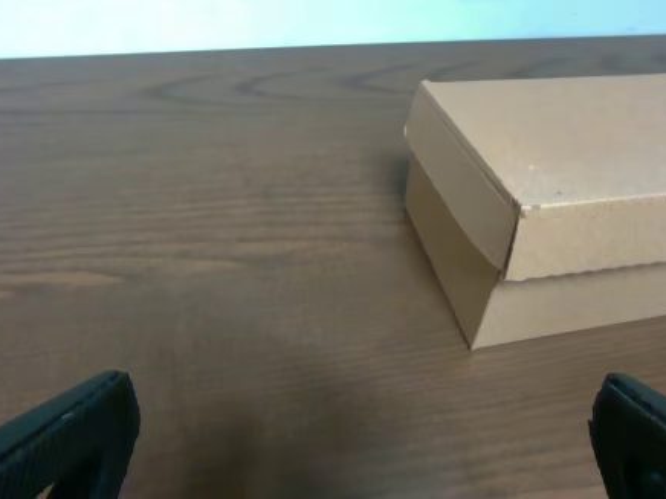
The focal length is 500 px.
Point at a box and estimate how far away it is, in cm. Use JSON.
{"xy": [613, 199], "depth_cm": 21.9}
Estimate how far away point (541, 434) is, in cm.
24.7
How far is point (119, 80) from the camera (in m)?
0.501
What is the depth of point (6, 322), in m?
0.275
